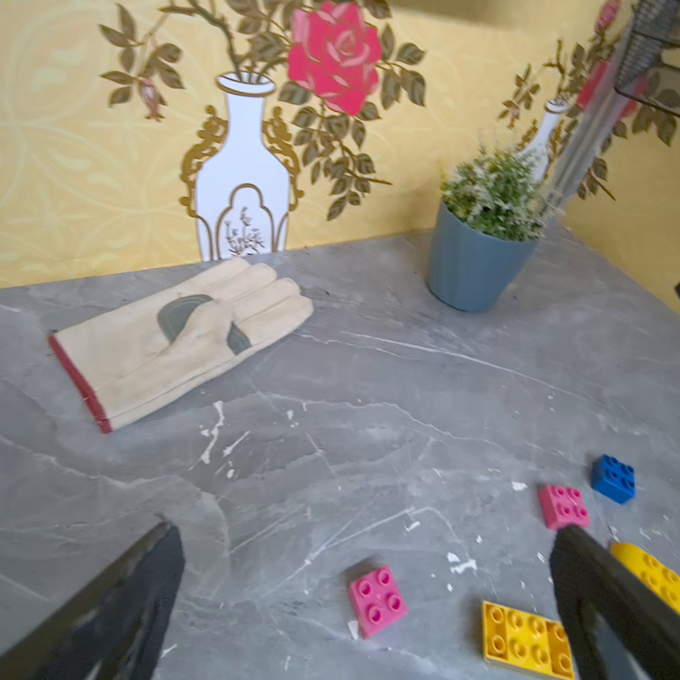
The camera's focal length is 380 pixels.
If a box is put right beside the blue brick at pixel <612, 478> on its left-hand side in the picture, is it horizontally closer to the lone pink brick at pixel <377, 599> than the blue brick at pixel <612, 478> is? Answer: yes
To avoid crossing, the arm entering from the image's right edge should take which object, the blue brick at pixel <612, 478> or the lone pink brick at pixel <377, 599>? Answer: the blue brick
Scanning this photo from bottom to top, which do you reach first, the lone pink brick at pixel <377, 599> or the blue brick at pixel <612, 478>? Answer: the lone pink brick
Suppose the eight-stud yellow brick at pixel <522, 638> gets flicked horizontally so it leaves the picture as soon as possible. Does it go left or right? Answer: right
